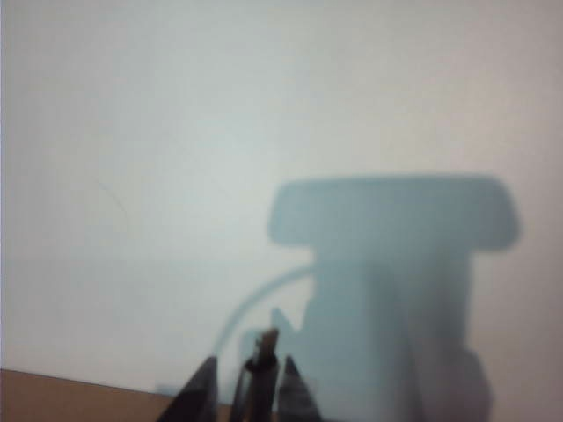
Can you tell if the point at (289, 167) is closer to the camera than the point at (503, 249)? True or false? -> false
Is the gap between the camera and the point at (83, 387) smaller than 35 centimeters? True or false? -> true
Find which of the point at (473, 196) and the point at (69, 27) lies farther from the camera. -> the point at (69, 27)
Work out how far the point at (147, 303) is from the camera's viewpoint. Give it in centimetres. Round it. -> approximately 19 centimeters
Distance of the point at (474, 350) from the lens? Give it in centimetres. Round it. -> approximately 14 centimeters
